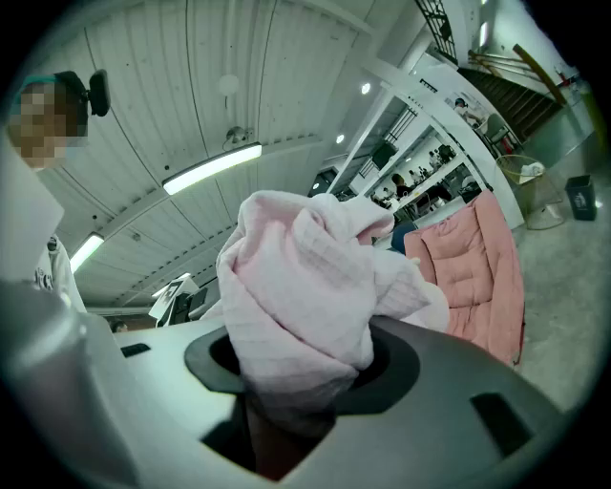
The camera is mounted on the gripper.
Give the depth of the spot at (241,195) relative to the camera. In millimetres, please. roughly 2517 mm
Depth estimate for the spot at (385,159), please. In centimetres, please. roughly 130.2 cm
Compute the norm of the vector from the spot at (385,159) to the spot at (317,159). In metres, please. roughly 1.857 m
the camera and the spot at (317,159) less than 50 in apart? no
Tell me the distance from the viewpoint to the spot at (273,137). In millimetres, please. roughly 1817 mm
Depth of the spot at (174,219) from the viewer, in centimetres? roughly 180.2 cm
